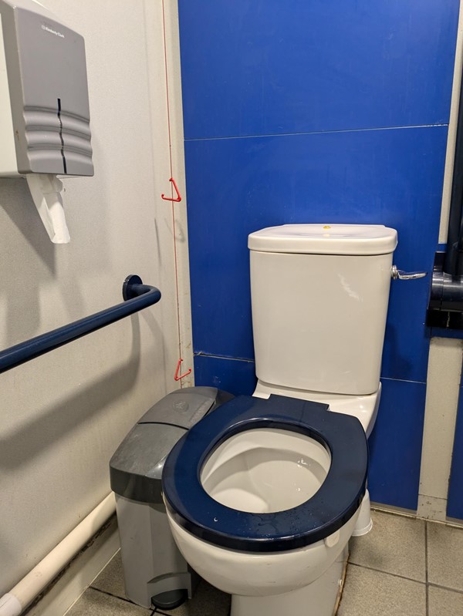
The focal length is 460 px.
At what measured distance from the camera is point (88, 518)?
43.9 inches

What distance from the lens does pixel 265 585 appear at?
2.46 ft

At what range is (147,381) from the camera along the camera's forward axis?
4.55 feet

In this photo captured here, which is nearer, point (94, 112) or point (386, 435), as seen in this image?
point (94, 112)

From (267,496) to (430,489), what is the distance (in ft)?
1.79

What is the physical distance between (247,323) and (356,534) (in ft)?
2.17

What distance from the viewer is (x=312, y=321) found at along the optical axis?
1.16 m

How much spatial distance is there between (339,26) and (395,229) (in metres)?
0.53

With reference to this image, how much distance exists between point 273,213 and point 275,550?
90 centimetres

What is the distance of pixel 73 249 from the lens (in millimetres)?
1040

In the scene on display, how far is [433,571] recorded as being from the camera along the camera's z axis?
3.91 feet

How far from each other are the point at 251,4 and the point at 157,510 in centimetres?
131

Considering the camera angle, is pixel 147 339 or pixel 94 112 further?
pixel 147 339

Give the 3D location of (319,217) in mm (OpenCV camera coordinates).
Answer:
(250, -257, 1287)

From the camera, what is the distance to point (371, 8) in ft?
3.66

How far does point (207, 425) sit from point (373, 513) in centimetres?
71

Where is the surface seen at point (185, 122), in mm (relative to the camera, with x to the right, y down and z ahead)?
(-139, -561, 1374)

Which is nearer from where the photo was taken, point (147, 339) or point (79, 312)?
point (79, 312)

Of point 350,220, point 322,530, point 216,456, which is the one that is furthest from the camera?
point 350,220

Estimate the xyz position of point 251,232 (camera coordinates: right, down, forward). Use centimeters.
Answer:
(6, -23, 137)

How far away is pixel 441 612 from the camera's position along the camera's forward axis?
1.08m

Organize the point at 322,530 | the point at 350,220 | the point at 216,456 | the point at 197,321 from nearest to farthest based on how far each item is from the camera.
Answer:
1. the point at 322,530
2. the point at 216,456
3. the point at 350,220
4. the point at 197,321

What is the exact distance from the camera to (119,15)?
44.5 inches
